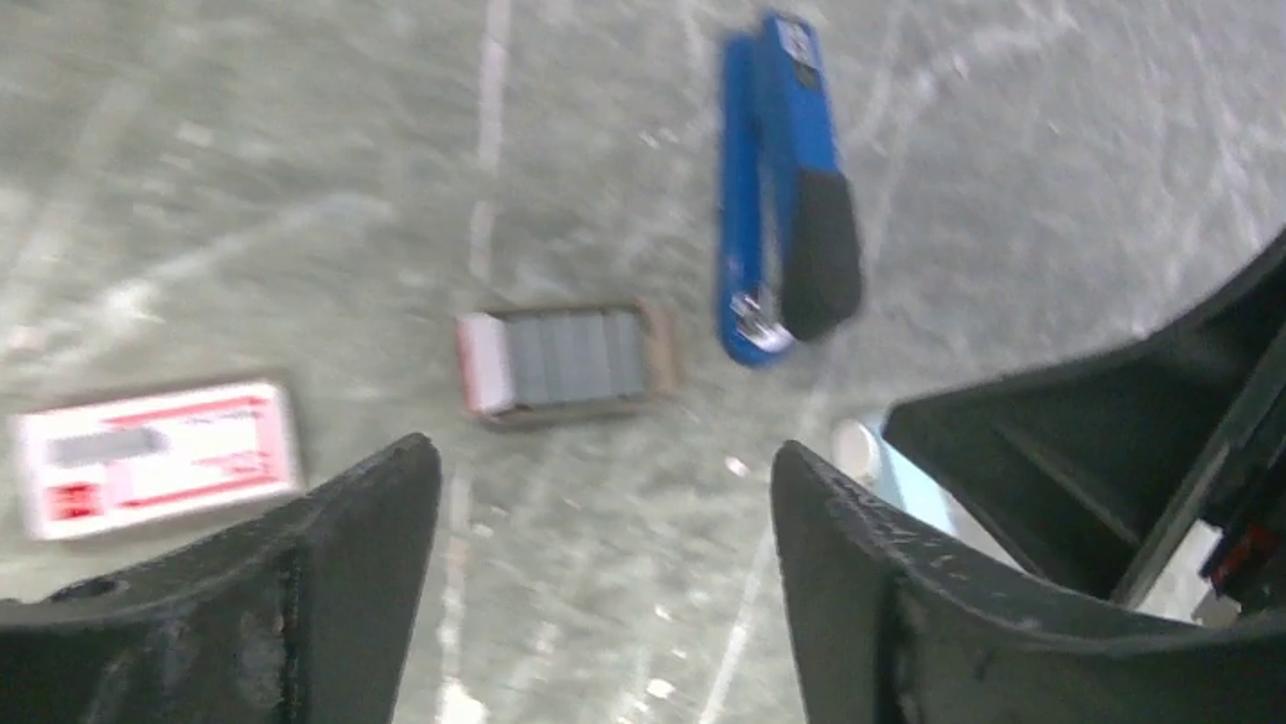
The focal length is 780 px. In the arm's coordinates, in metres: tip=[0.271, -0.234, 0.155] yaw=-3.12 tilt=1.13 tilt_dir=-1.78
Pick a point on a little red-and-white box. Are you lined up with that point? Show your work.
Little red-and-white box: at (157, 457)
Where the gripper would land if it went straight down: (433, 480)
Offset right in the picture ~ -0.086 m
Offset up in the picture ~ 0.004 m
Picture right, in the arm's axes = (cos(yaw), sin(yaw)) = (cos(-3.12), sin(-3.12)) = (-1.000, -0.022)
Picture up, in the arm's axes = (-sin(yaw), cos(yaw)) = (0.022, -1.000)
Move = offset right * picture right + offset up * picture up = -0.086 * (-1.000, -0.022) + 0.004 * (0.022, -1.000) = (0.086, -0.002) m
Target = tip + move = (0.271, -0.234) + (0.086, -0.002) = (0.357, -0.236) m
Distance to move = sqrt(0.086**2 + (-0.002)**2) = 0.086 m
Lined up (within 0.02 m)? 0.086 >= 0.02, so no
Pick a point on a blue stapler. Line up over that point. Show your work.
Blue stapler: at (791, 259)
Where the gripper would land if it went straight down: (433, 480)
Offset right in the picture ~ 0.120 m
Offset up in the picture ~ 0.086 m
Picture right, in the arm's axes = (cos(yaw), sin(yaw)) = (cos(-3.12), sin(-3.12)) = (-1.000, -0.022)
Picture up, in the arm's axes = (-sin(yaw), cos(yaw)) = (0.022, -1.000)
Move = offset right * picture right + offset up * picture up = 0.120 * (-1.000, -0.022) + 0.086 * (0.022, -1.000) = (-0.118, -0.089) m
Target = tip + move = (0.271, -0.234) + (-0.118, -0.089) = (0.153, -0.323) m
Distance to move = sqrt((-0.118)**2 + (-0.089)**2) = 0.148 m
Lined up before moving (within 0.02 m)? 0.148 >= 0.02, so no
